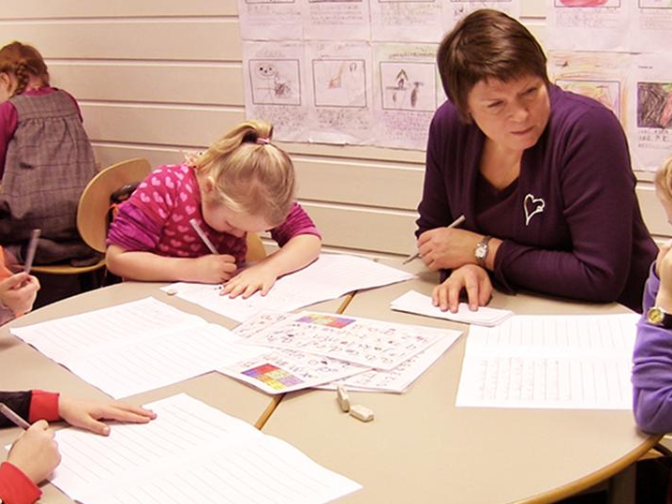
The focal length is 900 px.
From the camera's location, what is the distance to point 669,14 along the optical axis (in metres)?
2.45

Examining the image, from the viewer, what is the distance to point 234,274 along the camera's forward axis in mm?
2145

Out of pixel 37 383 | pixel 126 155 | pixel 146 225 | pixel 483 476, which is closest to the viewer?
pixel 483 476

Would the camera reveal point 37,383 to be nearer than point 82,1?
Yes

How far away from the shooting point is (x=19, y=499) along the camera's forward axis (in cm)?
120

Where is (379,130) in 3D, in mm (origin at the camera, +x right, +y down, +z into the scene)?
(145, -408, 3020)

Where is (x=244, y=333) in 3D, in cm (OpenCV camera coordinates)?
(-18, 16, 178)

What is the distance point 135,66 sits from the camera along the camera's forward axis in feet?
11.4

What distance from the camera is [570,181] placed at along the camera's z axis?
188cm

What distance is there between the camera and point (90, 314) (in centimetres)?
193

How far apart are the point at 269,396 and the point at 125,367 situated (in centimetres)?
31

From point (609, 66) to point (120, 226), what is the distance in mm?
1438

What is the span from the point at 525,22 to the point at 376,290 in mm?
1089

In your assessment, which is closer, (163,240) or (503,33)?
(503,33)

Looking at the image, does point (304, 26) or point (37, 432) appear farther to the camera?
point (304, 26)

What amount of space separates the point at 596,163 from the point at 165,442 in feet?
3.45

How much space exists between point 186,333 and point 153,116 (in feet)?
6.20

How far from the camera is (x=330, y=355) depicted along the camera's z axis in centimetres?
163

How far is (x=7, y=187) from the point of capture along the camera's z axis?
3293 mm

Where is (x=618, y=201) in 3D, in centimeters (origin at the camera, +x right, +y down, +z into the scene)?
(58, -10, 186)

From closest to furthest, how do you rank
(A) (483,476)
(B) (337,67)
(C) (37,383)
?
1. (A) (483,476)
2. (C) (37,383)
3. (B) (337,67)

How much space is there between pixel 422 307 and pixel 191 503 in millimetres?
821

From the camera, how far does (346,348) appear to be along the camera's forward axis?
167 centimetres
